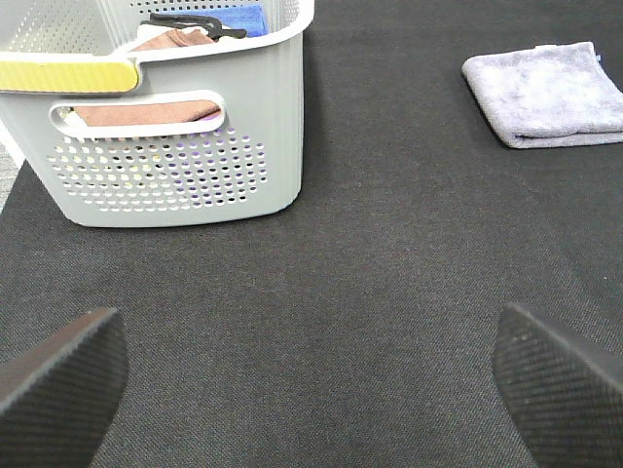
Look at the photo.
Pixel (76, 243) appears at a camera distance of 43 cm.
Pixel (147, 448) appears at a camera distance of 32 cm.
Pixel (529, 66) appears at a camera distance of 55 cm.
